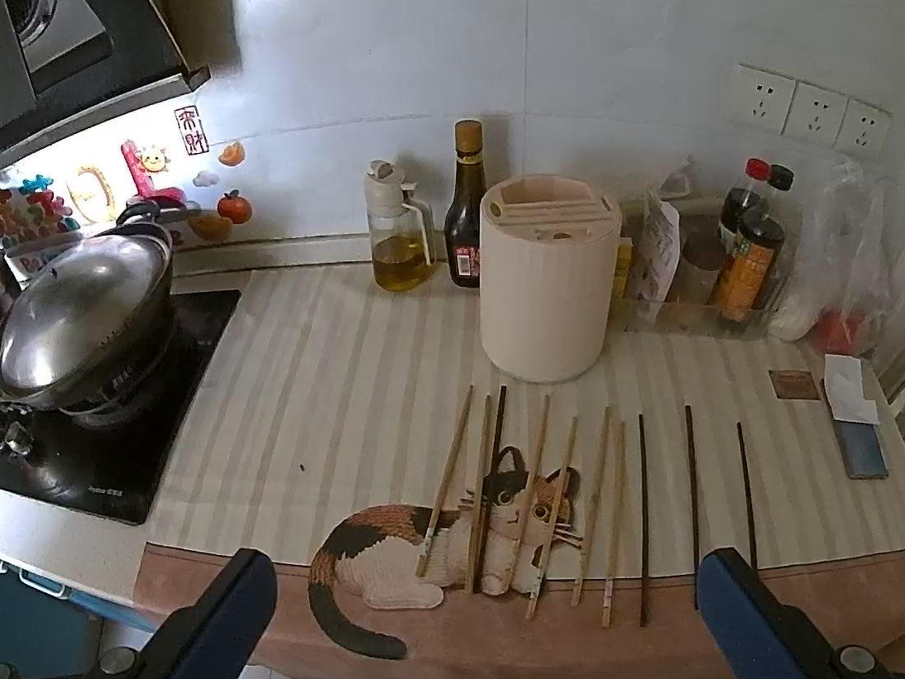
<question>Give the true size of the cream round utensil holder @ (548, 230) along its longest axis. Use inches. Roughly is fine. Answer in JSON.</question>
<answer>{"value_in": 7}</answer>
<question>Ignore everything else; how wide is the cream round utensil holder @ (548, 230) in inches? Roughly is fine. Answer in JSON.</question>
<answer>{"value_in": 4}</answer>
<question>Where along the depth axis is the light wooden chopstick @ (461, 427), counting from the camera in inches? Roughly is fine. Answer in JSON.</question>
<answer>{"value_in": 17}</answer>
